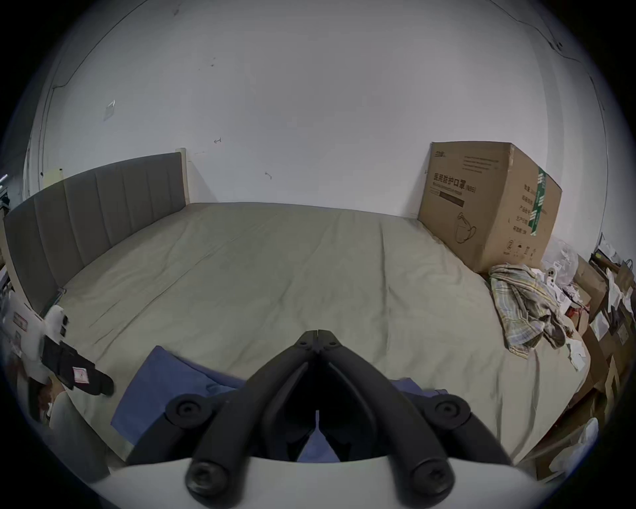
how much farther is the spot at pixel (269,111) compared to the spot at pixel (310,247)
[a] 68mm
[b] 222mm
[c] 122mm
[b] 222mm
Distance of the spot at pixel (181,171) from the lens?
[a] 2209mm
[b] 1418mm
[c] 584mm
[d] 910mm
[d] 910mm
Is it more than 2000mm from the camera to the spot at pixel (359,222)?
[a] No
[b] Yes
[a] No
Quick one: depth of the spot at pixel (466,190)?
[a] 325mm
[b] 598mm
[b] 598mm
